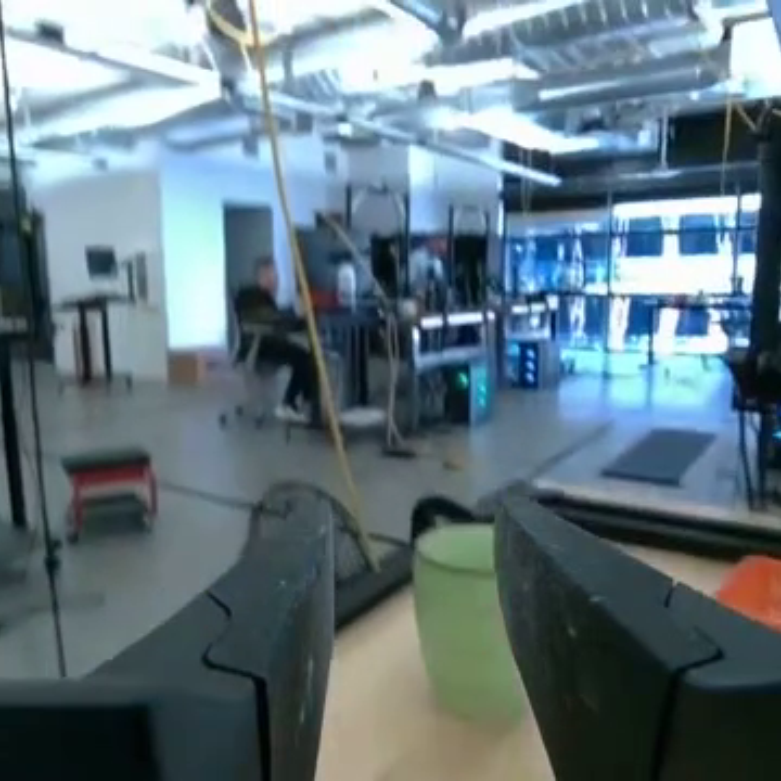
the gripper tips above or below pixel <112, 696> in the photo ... above
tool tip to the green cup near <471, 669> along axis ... 10 in
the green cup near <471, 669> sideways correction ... 3 in to the right
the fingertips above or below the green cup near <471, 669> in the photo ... above
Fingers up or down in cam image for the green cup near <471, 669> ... down
